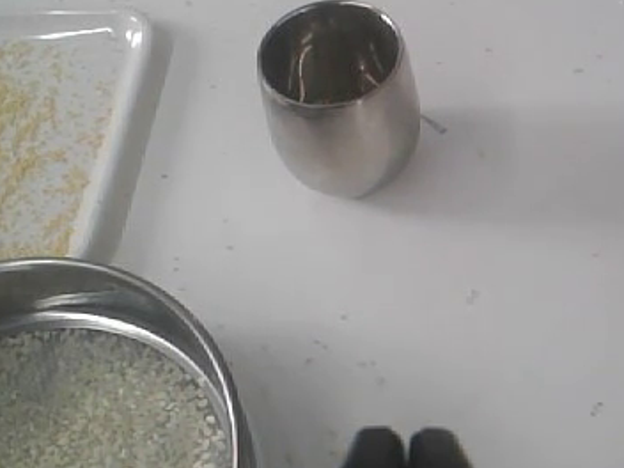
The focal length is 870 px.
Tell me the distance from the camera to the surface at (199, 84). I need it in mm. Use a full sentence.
From where the picture was taken, the surface at (199, 84) is about 513 mm away.

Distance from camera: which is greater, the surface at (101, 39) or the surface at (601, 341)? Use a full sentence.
Comparing the surface at (601, 341) and the surface at (101, 39), the more distant object is the surface at (101, 39).

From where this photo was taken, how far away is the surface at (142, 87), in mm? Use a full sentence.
The surface at (142, 87) lies at roughly 513 mm from the camera.

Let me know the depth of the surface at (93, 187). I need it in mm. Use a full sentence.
The distance between the lens and the surface at (93, 187) is 474 mm.

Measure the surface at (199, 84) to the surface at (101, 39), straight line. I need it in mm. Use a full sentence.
Measured in 3D, the distance from the surface at (199, 84) to the surface at (101, 39) is 72 mm.

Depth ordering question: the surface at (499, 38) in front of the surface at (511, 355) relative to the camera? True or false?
False.

